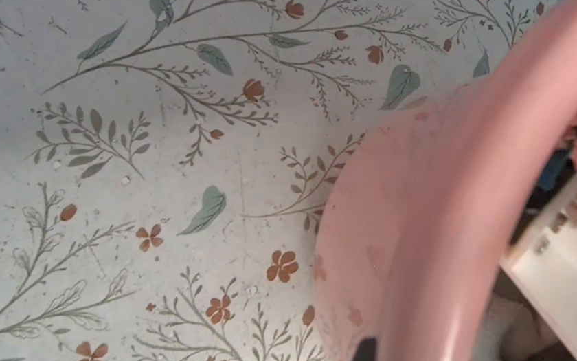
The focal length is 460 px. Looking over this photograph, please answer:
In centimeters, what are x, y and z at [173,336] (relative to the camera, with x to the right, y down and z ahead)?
(-5.2, 7.0, 26.8)

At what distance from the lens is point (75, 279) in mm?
266

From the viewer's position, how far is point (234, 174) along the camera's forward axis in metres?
0.273

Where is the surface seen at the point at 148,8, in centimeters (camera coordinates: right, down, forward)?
(-7.5, -9.0, 27.3)

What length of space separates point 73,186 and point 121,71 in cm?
5.9

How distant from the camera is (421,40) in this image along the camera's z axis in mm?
285

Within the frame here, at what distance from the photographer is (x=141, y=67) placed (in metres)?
0.271

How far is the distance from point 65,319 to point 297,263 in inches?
4.28

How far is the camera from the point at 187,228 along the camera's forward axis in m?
0.270

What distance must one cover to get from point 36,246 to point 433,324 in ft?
0.786

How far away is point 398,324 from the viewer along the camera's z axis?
0.070 m

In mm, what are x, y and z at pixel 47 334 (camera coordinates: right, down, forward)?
(-106, 63, 264)

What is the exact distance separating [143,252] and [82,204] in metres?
0.037

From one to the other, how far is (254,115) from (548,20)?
218 mm

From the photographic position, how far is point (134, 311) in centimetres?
26.7

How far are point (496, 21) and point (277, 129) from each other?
16.7 cm

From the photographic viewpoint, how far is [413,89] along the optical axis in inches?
11.17

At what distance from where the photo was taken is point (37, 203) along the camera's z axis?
26.6 centimetres
